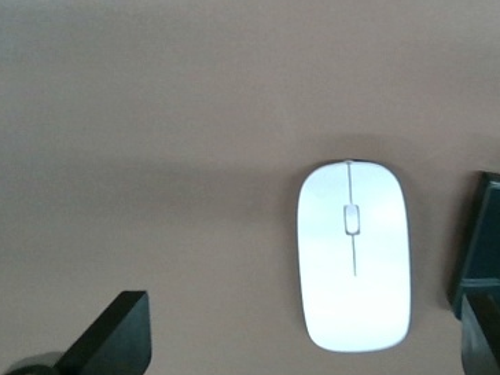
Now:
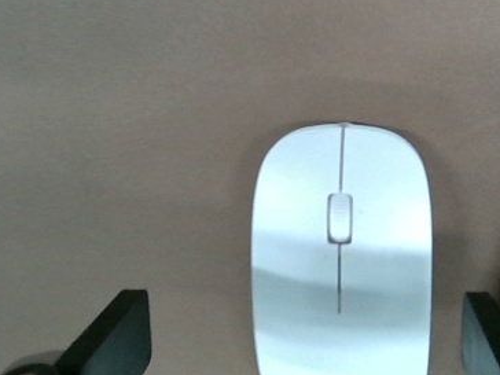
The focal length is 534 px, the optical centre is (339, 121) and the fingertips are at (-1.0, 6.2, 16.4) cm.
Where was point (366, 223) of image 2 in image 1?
[368, 221]
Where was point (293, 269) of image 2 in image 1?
[325, 253]
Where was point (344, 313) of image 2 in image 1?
[358, 277]
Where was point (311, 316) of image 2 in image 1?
[338, 281]
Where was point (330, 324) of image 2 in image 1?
[350, 285]
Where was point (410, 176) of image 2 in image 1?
[392, 191]
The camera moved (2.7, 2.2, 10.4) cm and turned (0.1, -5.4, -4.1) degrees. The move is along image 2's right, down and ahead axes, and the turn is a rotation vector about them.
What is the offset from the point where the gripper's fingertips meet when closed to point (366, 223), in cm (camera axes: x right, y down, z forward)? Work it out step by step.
Same point in image 1: (368, 221)
Lens distortion: small
With the camera's turn undone = (368, 221) rotated by (-0.1, 5.4, 4.1) degrees = (411, 227)
Shift in x = 411 - 366 = 45 px
Pixels from centre = 411 - 339 = 72 px
Depth = (focal length * move right - pixels from centre * move ahead) / shift = (534 * 2.7 - 72 * 10.4) / 45 = (1441.8 - 748.8) / 45 = 693 / 45 = 15.4 cm
Right of the camera = (x - centre x) * depth / focal length = (366 - 339) * 15.4 / 534 = 0.8 cm
Down from the camera = (y - centre y) * depth / focal length = (223 - 121) * 15.4 / 534 = 2.9 cm
Offset = (right, down, depth) - fingertips = (0.8, 2.9, 15.4) - (-1.0, 6.2, 16.4) = (1.8, -3.3, -1.0) cm
Would the fingertips close on that exact spot? no
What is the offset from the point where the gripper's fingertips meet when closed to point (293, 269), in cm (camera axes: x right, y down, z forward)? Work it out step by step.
Same point in image 1: (325, 253)
Lens distortion: small
With the camera's turn undone = (325, 253) rotated by (-0.1, 5.4, 4.1) degrees = (366, 255)
Shift in x = 366 - 293 = 73 px
Pixels from centre = 366 - 339 = 27 px
Depth = (focal length * move right - pixels from centre * move ahead) / shift = (534 * 2.7 - 27 * 10.4) / 73 = (1441.8 - 280.8) / 73 = 1161 / 73 = 15.9 cm
Right of the camera = (x - centre x) * depth / focal length = (293 - 339) * 15.9 / 534 = -1.4 cm
Down from the camera = (y - centre y) * depth / focal length = (269 - 121) * 15.9 / 534 = 4.4 cm
Offset = (right, down, depth) - fingertips = (-1.4, 4.4, 15.9) - (-1.0, 6.2, 16.4) = (-0.4, -1.8, -0.5) cm
Would the fingertips close on that exact spot? no
